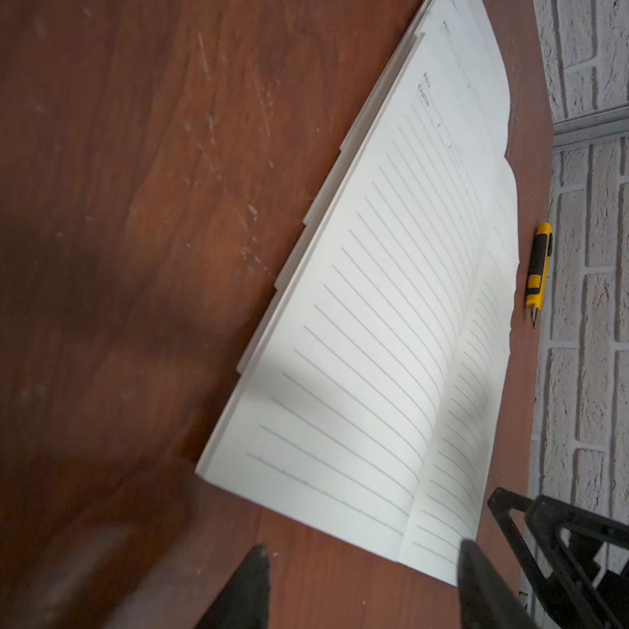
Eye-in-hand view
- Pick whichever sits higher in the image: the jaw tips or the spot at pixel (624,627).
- In the image, the jaw tips appear higher than the spot at pixel (624,627).
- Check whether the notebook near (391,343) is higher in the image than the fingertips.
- Yes.
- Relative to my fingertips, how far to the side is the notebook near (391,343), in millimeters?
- It comes to 10 millimeters right.
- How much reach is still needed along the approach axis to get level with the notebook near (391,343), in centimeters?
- 8.6 centimeters from the fingertips.
